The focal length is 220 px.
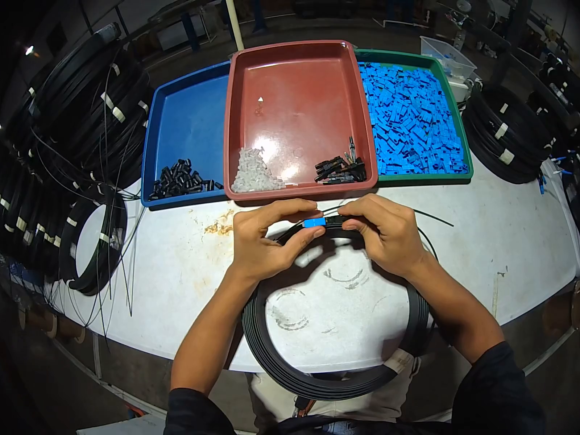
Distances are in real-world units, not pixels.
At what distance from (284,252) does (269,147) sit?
0.25m

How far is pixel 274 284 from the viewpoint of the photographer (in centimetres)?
33.6

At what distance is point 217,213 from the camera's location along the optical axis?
41.2 cm

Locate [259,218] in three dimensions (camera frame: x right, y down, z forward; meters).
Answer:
(-0.032, 0.001, 0.233)

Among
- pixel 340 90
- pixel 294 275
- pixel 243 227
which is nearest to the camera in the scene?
pixel 243 227

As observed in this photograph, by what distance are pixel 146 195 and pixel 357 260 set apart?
45.5 centimetres

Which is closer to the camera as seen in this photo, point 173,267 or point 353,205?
point 353,205

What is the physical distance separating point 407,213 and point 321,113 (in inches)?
11.62

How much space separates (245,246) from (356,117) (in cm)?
32.2

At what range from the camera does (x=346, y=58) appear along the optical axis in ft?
1.25

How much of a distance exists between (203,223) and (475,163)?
0.62m

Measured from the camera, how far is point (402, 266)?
22.9cm

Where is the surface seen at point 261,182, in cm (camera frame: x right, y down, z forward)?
(-5.3, -6.5, 40.6)

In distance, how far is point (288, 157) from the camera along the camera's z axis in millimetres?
418

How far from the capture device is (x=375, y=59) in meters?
0.39

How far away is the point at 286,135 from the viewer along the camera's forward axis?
1.391 feet

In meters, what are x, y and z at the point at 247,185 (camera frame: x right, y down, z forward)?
(-0.077, -0.058, 0.397)

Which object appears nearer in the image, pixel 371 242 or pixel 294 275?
pixel 371 242

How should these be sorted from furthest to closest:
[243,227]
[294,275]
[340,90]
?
[340,90]
[294,275]
[243,227]

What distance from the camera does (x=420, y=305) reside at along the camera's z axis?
0.840 feet

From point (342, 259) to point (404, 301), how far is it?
122 mm

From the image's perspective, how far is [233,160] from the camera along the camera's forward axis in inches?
15.71
